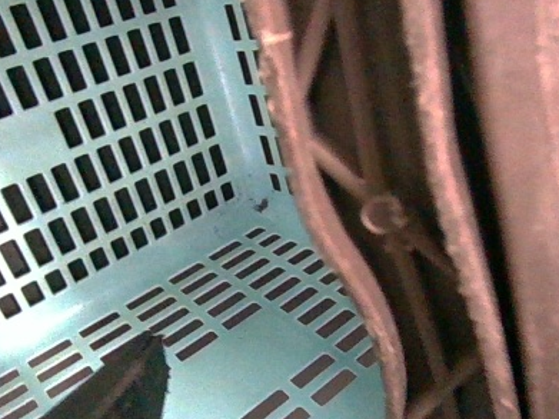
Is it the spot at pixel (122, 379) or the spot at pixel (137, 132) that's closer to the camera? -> spot at pixel (122, 379)
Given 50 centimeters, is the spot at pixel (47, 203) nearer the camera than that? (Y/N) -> Y
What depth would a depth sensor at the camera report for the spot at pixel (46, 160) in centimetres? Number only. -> 31.7
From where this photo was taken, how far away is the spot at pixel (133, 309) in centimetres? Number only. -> 34.3
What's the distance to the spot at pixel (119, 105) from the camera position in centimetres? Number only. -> 33.5
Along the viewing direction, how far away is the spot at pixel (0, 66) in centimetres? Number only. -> 29.5
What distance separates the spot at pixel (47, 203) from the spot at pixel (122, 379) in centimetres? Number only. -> 26.3
